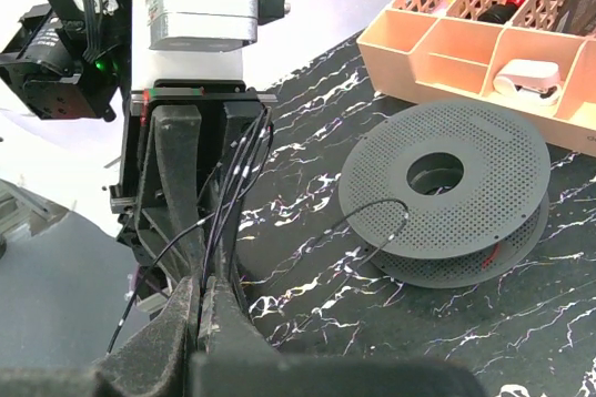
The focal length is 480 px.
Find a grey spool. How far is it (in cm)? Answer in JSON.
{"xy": [452, 158], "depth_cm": 49.3}
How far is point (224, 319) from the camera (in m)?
0.10
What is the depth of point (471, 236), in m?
0.43
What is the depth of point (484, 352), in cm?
43.9
